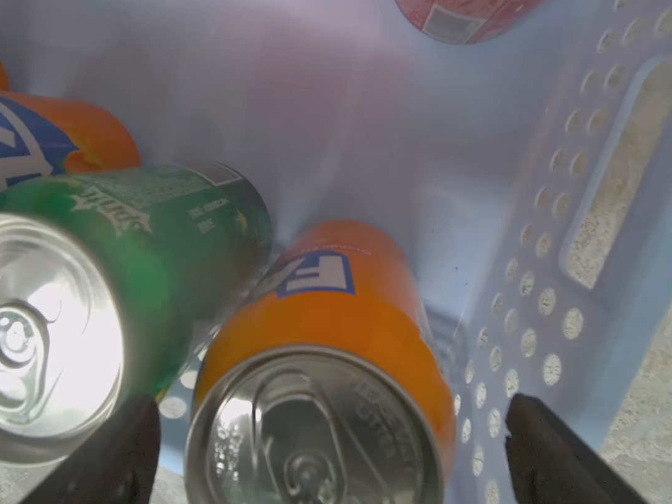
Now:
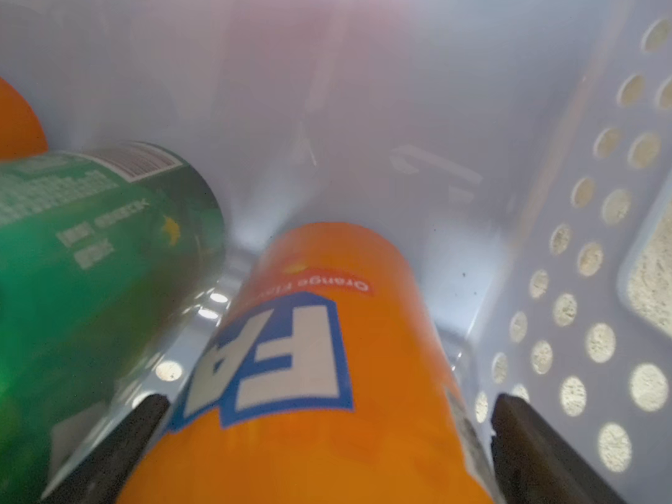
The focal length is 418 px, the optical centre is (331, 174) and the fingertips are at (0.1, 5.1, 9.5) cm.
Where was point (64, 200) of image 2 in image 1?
[186, 191]
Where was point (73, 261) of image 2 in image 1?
[197, 228]
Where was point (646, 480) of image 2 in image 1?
[568, 386]
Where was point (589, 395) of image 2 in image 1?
[539, 338]
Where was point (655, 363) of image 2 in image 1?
[577, 307]
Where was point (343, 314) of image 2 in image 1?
[352, 261]
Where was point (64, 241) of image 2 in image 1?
[192, 215]
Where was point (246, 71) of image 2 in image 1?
[287, 109]
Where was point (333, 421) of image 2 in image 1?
[342, 297]
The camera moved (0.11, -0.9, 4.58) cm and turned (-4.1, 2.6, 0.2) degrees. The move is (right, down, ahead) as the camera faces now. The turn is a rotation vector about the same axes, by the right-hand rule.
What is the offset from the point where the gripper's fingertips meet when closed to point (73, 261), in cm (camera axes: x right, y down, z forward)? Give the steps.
Match in image 1: (197, 228)
Lens distortion: small
Without the rotation = (197, 228) rotated by (4.1, -2.6, -0.2) degrees = (177, 199)
Disparity in x = 177 - 73 = 104 px
Pixels from centre = 177 - 331 = -154 px
Depth = (focal length · move right - pixels from centre · move ahead) / disparity = (418 · 0.11 - (-154) · 4.58) / 104 = (45.98 - (-705.32)) / 104 = 751.3 / 104 = 7.2 cm
Right of the camera = (x - centre x) · depth / focal length = (73 - 331) · 7.2 / 418 = -4.4 cm
Down from the camera = (y - centre y) · depth / focal length = (261 - 174) · 7.2 / 418 = 1.5 cm
Offset = (right, down, depth) - fingertips = (-4.4, 1.5, 7.2) - (0.1, 5.1, 9.5) = (-4.5, -3.6, -2.3) cm
Would the fingertips close on that exact spot? no
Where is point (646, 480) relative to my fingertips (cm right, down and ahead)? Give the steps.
Match in image 1: (568, 386)
Lens distortion: small
Without the rotation = (568, 386) rotated by (4.1, -2.6, -0.2) degrees = (537, 344)
Disparity in y = 344 - 480 = -136 px
Pixels from centre = 344 - 174 = 170 px
Depth = (focal length · move down - pixels from centre · move ahead) / disparity = (418 · (-0.9) - 170 · 4.58) / (-136) = (-376.2 - 778.6) / (-136) = -1154.8 / (-136) = 8.5 cm
Right of the camera ≈ 6.5 cm
Down from the camera ≈ 5.8 cm
Offset = (right, down, depth) - fingertips = (6.5, 5.8, 8.5) - (0.1, 5.1, 9.5) = (6.4, 0.7, -1.0) cm
Would the fingertips close on that exact spot? no
